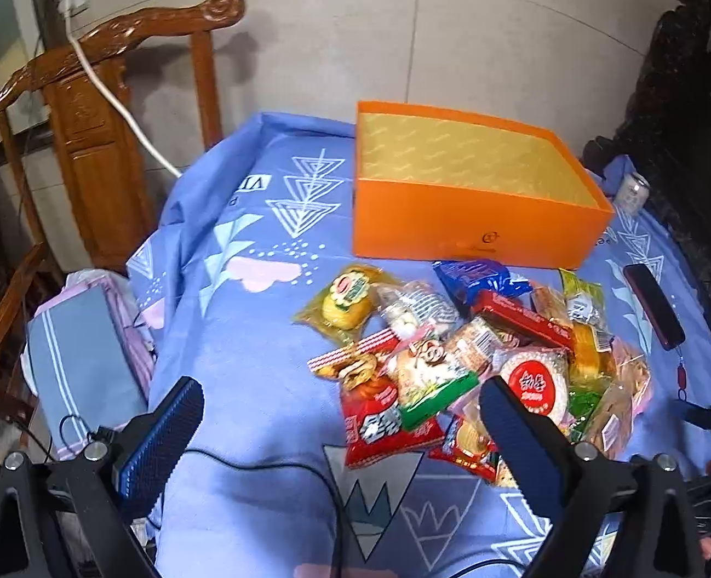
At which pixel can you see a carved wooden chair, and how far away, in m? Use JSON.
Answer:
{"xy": [94, 134], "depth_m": 0.423}

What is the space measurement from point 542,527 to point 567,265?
0.34 m

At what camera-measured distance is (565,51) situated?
1.382 ft

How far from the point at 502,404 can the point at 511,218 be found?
1.005 feet

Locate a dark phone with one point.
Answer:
(655,307)

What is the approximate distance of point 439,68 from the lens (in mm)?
499

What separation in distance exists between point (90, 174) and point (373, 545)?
0.73 meters

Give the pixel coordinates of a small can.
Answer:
[632, 192]

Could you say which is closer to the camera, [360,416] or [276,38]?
[360,416]

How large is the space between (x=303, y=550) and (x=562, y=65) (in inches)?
32.15

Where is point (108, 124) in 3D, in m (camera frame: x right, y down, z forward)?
(-0.425, -0.287, 0.416)

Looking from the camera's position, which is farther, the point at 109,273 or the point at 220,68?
the point at 109,273

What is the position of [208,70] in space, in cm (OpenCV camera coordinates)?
(-20.8, -31.4, 37.5)

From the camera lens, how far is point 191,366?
316 millimetres

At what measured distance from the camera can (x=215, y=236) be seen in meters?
0.46

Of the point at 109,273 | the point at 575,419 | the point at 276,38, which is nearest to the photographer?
the point at 575,419

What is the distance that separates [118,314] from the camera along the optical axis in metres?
0.53

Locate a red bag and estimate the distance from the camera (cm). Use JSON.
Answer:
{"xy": [384, 424], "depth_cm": 26.0}

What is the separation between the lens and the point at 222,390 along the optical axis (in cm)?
30.1

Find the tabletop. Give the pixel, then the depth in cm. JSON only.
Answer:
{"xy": [247, 342], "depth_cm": 33.4}

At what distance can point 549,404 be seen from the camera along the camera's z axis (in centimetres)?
23.3

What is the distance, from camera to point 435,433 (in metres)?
0.28
